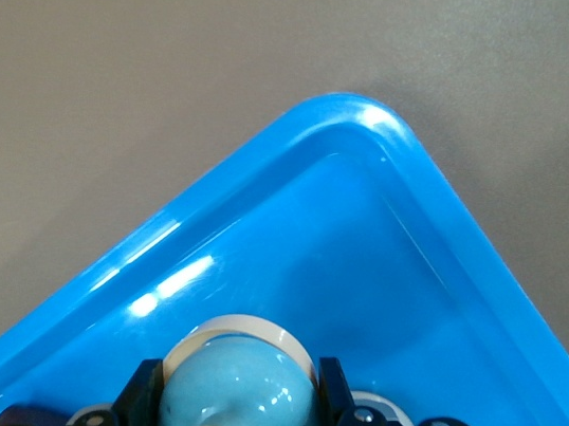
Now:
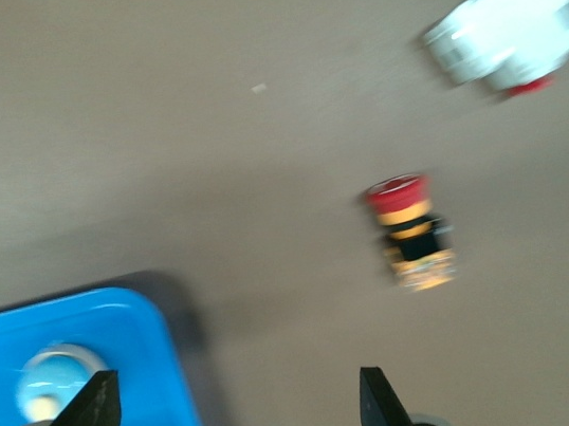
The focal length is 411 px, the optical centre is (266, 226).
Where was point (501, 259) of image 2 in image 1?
out of view
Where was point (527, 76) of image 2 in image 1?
out of view
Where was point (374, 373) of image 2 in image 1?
on the gripper
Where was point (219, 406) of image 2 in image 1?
[535, 286]
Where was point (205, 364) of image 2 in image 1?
[487, 216]
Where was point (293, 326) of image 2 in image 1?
out of view
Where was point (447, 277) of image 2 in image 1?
out of view
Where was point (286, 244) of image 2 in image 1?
out of view
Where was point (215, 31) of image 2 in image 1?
out of view
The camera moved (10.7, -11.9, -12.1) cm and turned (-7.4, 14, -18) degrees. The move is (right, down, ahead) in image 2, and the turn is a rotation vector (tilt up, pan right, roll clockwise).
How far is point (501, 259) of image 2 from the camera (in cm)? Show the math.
Match in image 1: out of view, so can't triangulate
Depth: about 31.0 cm
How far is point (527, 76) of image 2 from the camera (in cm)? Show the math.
Match in image 1: out of view, so can't triangulate
Depth: about 25.1 cm
